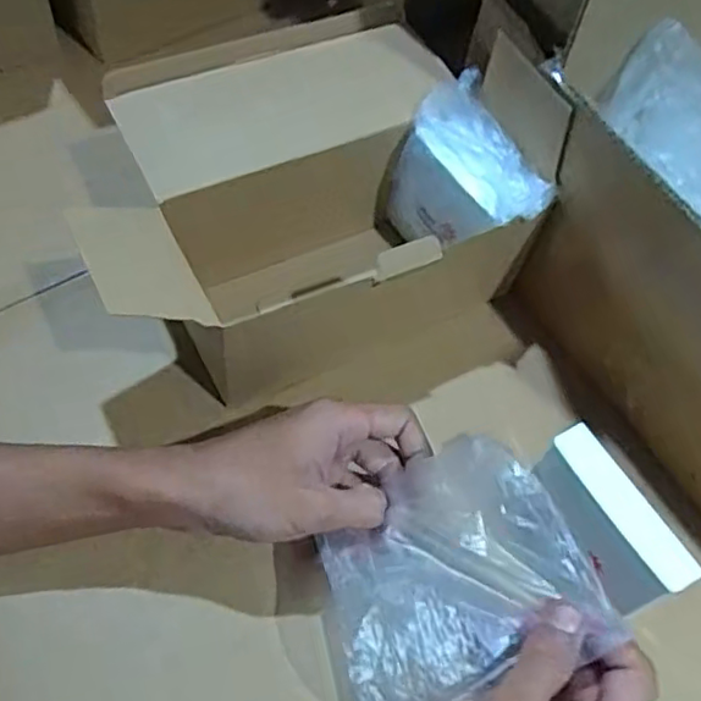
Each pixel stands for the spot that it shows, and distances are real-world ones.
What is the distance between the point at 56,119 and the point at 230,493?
1.143 feet

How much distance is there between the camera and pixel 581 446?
361 millimetres

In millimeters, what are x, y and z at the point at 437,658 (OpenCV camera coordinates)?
(39, 138, 324)

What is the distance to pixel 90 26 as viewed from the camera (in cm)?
57.6

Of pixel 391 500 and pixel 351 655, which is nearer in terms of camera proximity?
pixel 351 655

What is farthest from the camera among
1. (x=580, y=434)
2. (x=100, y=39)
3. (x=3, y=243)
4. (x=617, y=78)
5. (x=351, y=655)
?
(x=100, y=39)

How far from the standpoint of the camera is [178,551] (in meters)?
0.394

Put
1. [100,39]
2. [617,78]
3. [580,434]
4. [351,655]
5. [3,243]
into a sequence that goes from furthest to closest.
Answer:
1. [100,39]
2. [3,243]
3. [617,78]
4. [580,434]
5. [351,655]

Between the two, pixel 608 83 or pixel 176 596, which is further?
pixel 608 83

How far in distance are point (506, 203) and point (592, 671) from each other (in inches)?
9.72

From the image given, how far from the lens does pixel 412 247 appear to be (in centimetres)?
39.2

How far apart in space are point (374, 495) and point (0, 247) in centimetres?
31.6

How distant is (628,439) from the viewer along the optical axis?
0.477 meters

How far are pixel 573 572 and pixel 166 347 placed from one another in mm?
273

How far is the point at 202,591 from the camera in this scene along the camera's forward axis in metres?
0.387

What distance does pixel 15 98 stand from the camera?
574 millimetres

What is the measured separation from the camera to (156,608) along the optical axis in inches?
14.97

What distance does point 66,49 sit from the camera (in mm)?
585

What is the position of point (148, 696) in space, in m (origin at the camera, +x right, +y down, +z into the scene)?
(-0.101, 0.172, 0.357)

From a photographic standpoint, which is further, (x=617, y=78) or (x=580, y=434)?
(x=617, y=78)

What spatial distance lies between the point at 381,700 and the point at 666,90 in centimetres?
36.5

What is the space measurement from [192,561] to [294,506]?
8.3 cm

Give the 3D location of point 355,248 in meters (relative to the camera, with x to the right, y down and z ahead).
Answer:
(0.004, -0.074, 0.523)
